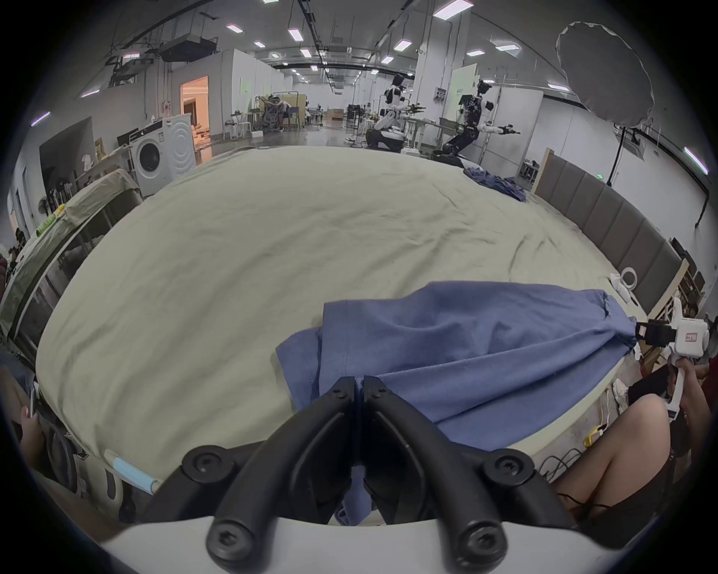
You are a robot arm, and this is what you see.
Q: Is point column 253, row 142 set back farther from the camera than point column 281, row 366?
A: Yes
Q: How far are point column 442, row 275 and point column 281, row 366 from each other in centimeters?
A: Best guess: 20.4 cm.
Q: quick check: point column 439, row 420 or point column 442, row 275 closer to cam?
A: Point column 439, row 420, by the look of it.
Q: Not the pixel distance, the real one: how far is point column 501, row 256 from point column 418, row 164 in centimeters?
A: Straight line: 65.4 cm.
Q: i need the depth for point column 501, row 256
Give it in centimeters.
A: That's 30.8 cm.
